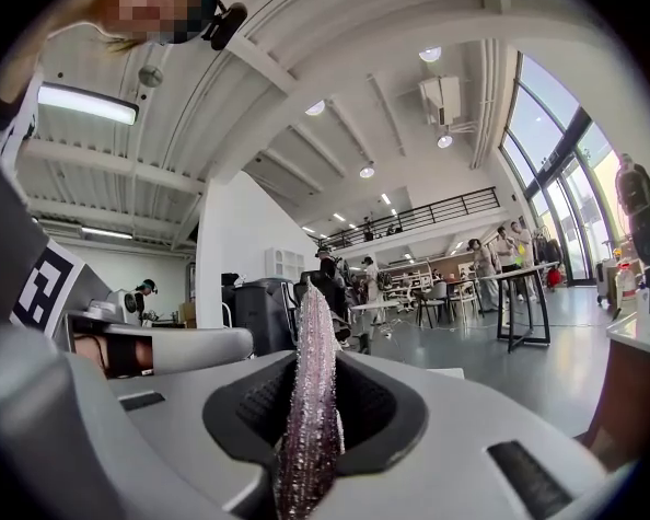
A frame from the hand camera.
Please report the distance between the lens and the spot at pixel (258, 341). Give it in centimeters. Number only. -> 148.6
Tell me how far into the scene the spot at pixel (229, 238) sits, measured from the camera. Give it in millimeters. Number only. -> 2526
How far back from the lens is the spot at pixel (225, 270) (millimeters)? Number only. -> 2357
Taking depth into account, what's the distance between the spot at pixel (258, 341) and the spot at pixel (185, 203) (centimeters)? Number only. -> 262.8
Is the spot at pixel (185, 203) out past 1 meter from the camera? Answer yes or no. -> yes
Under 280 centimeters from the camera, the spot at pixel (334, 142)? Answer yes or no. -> no
